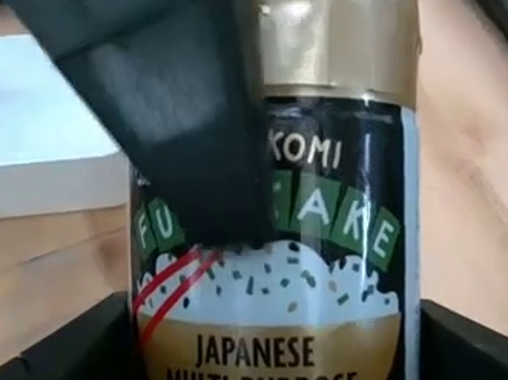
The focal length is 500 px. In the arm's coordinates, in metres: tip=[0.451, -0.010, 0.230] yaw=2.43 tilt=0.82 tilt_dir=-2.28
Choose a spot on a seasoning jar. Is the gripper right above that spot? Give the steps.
Seasoning jar: at (272, 337)
Where the gripper would land: (276, 318)
Offset right in the image: about -0.003 m
Offset up in the image: about -0.012 m
Image right, in the arm's axes = (cos(yaw), sin(yaw)) = (cos(2.43), sin(2.43)) = (-0.757, 0.653)
Image up, in the arm's axes = (-sin(yaw), cos(yaw)) = (-0.653, -0.757)
Move = offset right * image right + offset up * image up = -0.003 * (-0.757, 0.653) + (-0.012) * (-0.653, -0.757) = (0.010, 0.007) m
Goal = tip + move = (0.451, -0.010) + (0.010, 0.007) = (0.461, -0.003) m
Distance to move = sqrt(0.010^2 + 0.007^2) = 0.012 m
Lined up (within 0.02 m)? 0.012 < 0.02, so yes
